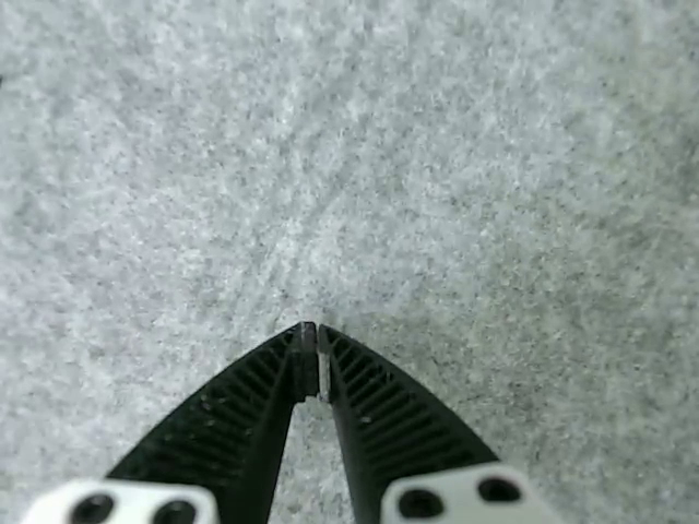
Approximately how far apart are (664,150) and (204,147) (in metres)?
0.113

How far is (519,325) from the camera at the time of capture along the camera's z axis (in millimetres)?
126

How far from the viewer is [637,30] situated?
0.385ft

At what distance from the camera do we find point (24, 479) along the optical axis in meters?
0.142

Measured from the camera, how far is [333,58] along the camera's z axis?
0.124 meters

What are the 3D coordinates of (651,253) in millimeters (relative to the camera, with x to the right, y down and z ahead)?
(77, -1, 122)

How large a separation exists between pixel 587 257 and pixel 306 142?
75mm

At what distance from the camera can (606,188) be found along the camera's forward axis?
0.399 feet

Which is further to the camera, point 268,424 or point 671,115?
point 671,115

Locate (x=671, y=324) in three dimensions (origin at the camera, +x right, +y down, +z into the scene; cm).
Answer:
(8.3, 1.7, 12.4)

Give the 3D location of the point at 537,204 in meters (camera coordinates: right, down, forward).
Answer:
(0.050, -0.013, 0.123)

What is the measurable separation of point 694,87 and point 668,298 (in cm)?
5.1

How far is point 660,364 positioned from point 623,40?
3.13 inches

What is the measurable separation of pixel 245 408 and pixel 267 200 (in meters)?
0.054

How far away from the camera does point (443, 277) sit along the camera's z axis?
0.127m

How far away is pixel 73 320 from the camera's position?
0.446 feet

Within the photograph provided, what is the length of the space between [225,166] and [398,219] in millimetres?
46

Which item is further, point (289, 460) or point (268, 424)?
point (289, 460)

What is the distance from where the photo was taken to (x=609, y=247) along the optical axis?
12.3 centimetres

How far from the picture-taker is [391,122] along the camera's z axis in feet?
0.406

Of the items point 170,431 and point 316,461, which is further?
point 316,461
